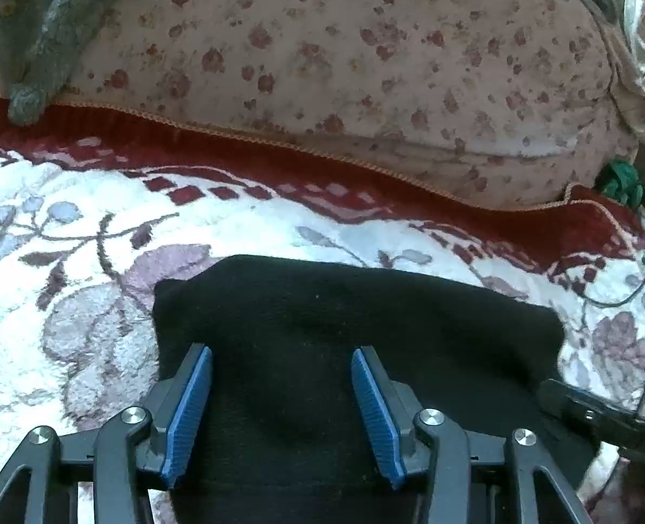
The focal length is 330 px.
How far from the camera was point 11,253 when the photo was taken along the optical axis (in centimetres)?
14.3

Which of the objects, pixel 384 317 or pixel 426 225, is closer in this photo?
pixel 384 317

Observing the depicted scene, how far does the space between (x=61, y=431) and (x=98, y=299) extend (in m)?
0.078

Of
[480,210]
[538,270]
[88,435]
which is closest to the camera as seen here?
[88,435]

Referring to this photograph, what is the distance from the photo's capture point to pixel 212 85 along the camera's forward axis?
323mm

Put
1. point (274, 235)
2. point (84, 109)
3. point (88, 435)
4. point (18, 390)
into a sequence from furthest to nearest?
point (84, 109), point (274, 235), point (18, 390), point (88, 435)

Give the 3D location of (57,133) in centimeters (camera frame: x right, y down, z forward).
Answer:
(-28.1, -14.6, 25.5)

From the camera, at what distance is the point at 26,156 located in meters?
0.220

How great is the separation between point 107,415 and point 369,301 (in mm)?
132

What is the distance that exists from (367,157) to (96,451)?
40.0 centimetres

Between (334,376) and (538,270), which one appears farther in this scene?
(538,270)

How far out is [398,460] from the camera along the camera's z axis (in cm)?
6.9

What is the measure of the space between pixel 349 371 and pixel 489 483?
6.9 centimetres

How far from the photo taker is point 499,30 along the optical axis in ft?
1.244

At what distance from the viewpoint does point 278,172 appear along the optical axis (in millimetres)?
329

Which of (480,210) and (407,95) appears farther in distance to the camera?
(480,210)

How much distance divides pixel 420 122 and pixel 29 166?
44.6 cm

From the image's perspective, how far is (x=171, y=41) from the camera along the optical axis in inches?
11.42

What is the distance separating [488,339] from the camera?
157mm

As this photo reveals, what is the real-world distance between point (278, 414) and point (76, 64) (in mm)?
423

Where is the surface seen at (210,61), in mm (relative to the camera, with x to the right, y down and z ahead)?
(-119, -230, 311)

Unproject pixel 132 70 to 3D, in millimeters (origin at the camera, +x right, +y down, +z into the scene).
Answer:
(-211, -226, 290)

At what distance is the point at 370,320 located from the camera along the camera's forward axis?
5.53 inches
